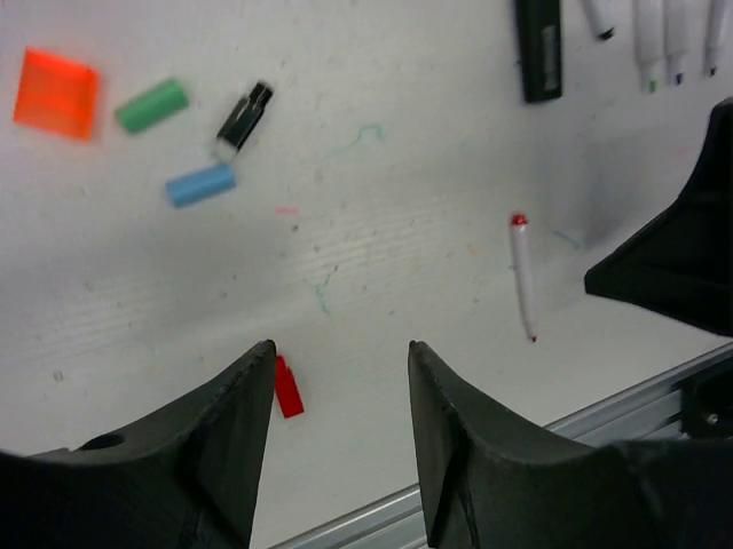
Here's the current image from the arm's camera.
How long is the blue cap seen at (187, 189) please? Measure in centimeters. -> About 3 cm, I think.
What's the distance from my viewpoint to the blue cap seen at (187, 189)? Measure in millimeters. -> Looks like 206 mm.
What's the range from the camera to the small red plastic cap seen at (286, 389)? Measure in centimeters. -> It's 24 cm away.
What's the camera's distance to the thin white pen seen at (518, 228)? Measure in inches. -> Approximately 11 in.
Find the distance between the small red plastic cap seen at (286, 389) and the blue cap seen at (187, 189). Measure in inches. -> Estimated: 4 in.
